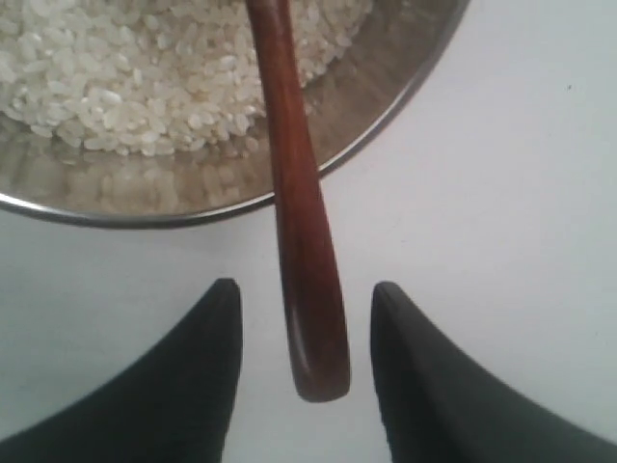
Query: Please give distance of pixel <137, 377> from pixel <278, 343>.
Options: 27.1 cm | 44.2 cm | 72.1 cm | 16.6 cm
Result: 16.6 cm
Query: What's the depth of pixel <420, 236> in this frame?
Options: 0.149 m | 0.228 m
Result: 0.228 m
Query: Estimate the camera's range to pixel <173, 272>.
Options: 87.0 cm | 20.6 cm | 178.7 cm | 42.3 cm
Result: 20.6 cm
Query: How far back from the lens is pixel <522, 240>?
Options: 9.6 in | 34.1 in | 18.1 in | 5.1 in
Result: 9.6 in
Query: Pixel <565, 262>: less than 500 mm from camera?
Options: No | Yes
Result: Yes
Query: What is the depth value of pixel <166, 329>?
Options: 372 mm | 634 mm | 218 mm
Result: 218 mm
